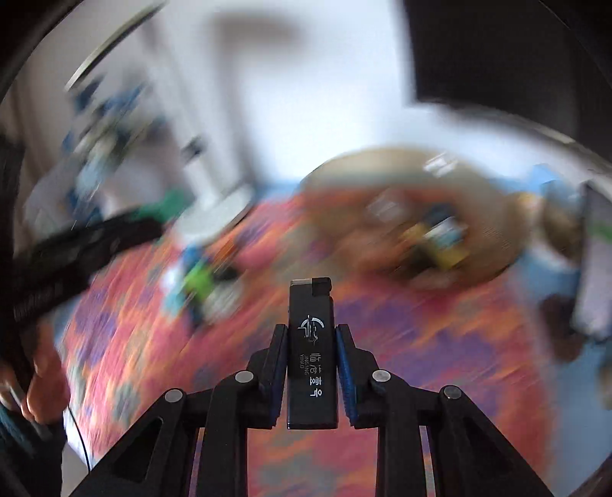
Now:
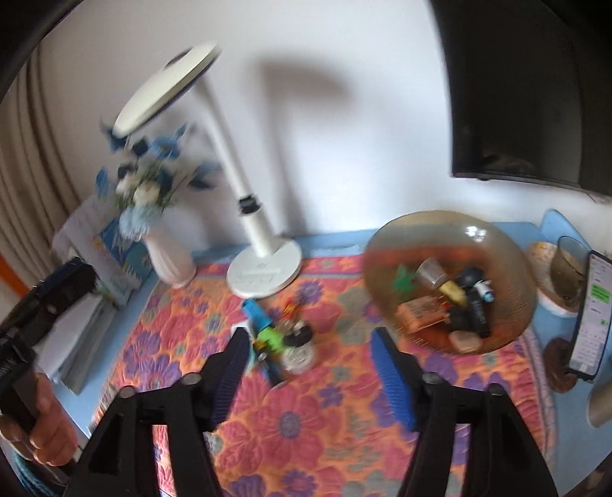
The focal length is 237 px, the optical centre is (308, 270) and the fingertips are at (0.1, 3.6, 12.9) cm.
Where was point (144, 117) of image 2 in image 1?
[84, 68]
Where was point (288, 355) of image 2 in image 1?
[215, 300]
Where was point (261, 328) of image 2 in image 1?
[194, 271]
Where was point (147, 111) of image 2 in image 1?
[88, 62]
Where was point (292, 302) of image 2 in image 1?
[232, 242]
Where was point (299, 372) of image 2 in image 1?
[225, 317]
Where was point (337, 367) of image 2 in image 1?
[266, 311]
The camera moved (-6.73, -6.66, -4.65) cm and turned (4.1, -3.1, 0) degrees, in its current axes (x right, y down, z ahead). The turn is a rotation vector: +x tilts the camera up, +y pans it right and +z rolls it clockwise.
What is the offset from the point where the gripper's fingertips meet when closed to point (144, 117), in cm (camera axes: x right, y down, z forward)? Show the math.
Same point in image 1: (84, 68)
Lens distortion: too large to triangulate
Estimated depth ≈ 15.1 cm
Right of the camera ≈ -16.0 cm
Down from the camera ≈ -15.0 cm
Offset = (right, down, depth) - fingertips = (-16.0, -15.0, 15.1) - (0.1, 3.6, 12.9) = (-16.1, -18.6, 2.2) cm
Between the fingers? no
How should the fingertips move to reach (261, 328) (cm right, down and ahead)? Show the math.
Same point in image 1: (194, 271)
Lens distortion: too large to triangulate
Estimated depth ≈ 34.8 cm
Right of the camera ≈ -7.1 cm
Down from the camera ≈ 8.9 cm
Offset = (right, down, depth) - fingertips = (-7.1, 8.9, 34.8) - (0.1, 3.6, 12.9) = (-7.2, 5.3, 21.9) cm
Between the fingers? no
